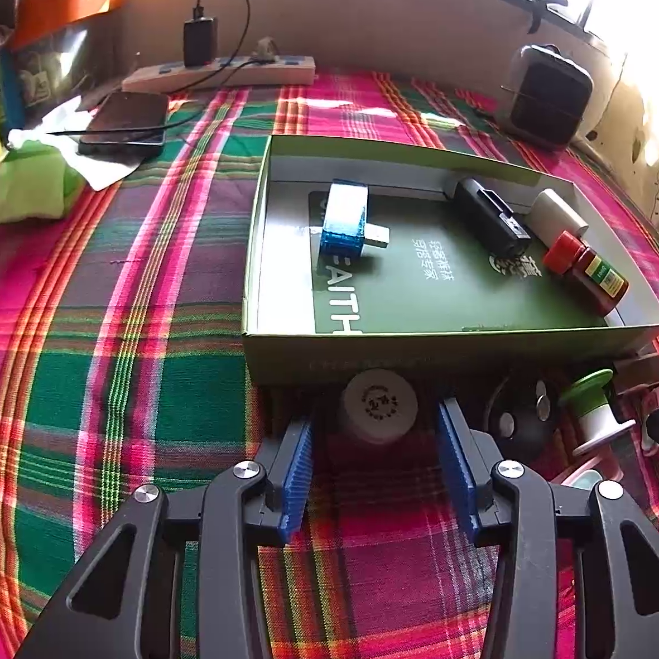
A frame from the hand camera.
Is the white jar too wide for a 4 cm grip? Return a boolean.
false
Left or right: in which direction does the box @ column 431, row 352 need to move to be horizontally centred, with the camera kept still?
left
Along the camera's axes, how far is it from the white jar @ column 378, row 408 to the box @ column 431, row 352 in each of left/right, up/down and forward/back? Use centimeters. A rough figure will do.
right 2 cm, up 2 cm and forward 1 cm
